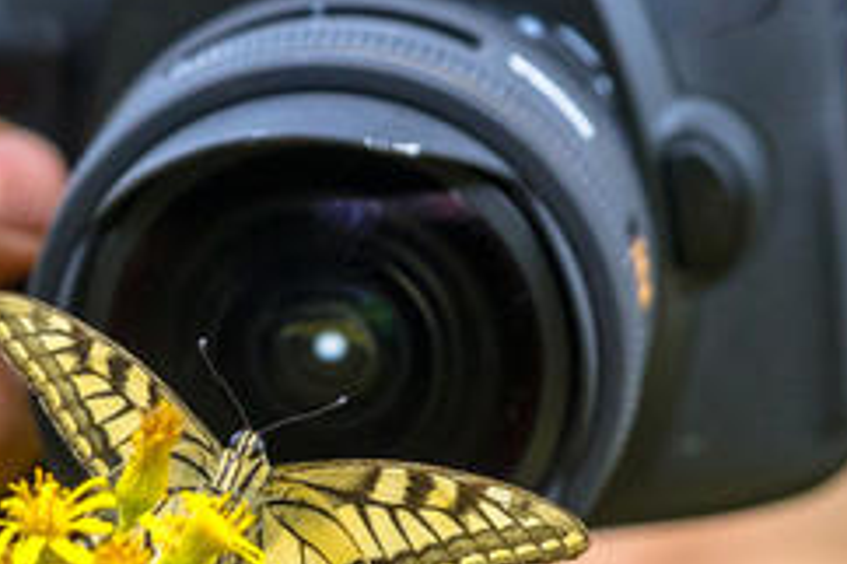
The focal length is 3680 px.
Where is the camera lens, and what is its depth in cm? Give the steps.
Position in the image: (376, 239)
Opposite edges: (103, 127), (642, 359)
Apparent size = √((642 - 103)² + (359 - 127)²) = 587 px
True size ≈ 7.3 cm
Distance from the camera = focal length × true size / apparent size = 3680 × 7.3 / 587 = 45.8 cm
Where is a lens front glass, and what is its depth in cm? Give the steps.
Position in the image: (344, 306)
Opposite edges: (99, 236), (568, 369)
Apparent size = √((568 - 99)² + (369 - 236)²) = 487 px
True size ≈ 6.0 cm
Distance from the camera = focal length × true size / apparent size = 3680 × 6.0 / 487 = 45.3 cm
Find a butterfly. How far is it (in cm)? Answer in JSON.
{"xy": [292, 502], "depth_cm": 41.3}
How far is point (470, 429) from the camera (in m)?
0.46
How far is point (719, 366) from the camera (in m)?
0.61
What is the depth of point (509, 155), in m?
0.46
